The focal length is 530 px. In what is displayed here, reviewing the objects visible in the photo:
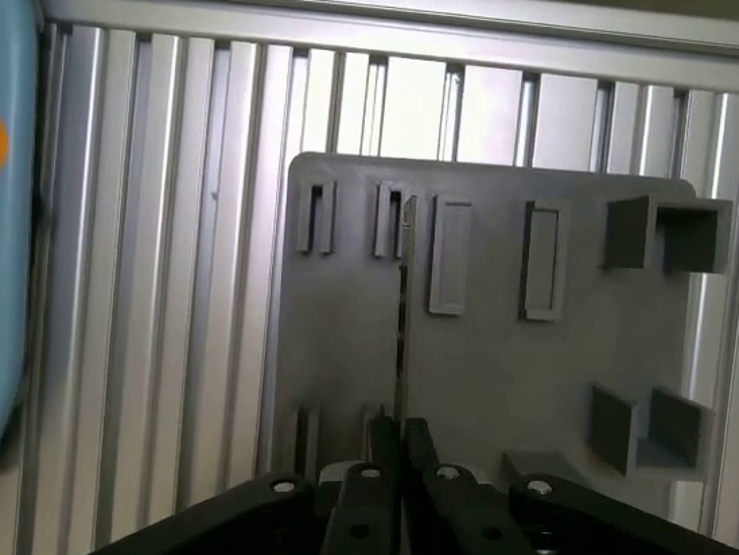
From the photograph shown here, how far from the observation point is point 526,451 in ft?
0.891

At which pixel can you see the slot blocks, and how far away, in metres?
(450, 253), 0.259 metres

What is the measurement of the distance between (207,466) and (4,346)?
112mm

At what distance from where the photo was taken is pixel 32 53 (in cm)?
22.6

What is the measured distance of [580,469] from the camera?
27.3 centimetres

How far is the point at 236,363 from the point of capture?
27.2cm

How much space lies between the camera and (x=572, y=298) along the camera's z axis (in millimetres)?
270

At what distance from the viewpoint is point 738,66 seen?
0.278 metres

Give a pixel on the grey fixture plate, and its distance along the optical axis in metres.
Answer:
(494, 358), 0.269 metres

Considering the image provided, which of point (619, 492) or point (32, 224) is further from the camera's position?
point (619, 492)

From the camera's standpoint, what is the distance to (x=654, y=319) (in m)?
0.273

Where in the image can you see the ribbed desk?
(168, 294)

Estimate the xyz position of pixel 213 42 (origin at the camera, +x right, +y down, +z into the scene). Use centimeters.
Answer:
(-8.0, -12.0, 26.6)

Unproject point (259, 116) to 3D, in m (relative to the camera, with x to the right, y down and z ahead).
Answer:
(-0.056, -0.082, 0.269)

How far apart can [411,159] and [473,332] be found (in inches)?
3.61

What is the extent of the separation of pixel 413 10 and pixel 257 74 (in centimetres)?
8.6

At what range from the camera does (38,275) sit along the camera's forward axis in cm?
26.5

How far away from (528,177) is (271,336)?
0.153 metres
